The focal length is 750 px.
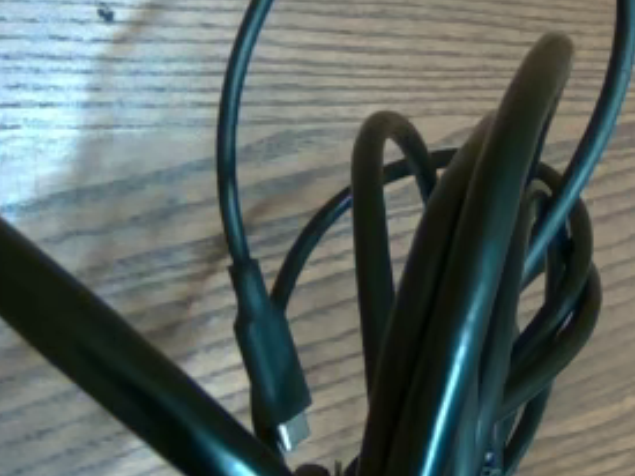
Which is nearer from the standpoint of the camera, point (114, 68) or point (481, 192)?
point (481, 192)

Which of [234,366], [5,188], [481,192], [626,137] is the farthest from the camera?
[626,137]

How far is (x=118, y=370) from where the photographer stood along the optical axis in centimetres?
6.6

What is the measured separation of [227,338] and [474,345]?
0.533ft

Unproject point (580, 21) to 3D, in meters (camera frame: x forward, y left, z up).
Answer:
(0.294, -0.107, 0.088)

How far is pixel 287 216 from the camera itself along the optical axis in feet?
0.78

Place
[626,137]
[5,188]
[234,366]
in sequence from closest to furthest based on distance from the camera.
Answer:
[5,188]
[234,366]
[626,137]

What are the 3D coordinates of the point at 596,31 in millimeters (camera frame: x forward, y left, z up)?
(298, -115, 86)

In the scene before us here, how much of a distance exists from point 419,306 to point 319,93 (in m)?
0.17

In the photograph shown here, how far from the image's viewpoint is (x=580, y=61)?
0.967 ft

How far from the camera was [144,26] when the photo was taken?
8.50 inches

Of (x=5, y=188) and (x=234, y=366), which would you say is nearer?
(x=5, y=188)

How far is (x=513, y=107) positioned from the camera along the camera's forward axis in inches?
3.27

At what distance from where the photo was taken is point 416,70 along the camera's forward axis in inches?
10.16

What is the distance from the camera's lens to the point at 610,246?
0.30 m

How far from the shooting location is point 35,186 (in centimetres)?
20.4

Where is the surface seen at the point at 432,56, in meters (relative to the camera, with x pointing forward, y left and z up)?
(0.261, -0.041, 0.064)

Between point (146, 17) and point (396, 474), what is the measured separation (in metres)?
0.17

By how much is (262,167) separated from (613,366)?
0.585 feet

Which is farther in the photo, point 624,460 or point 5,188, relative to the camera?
point 624,460

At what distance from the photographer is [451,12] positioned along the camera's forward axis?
0.26 metres

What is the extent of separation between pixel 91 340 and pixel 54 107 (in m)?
0.15
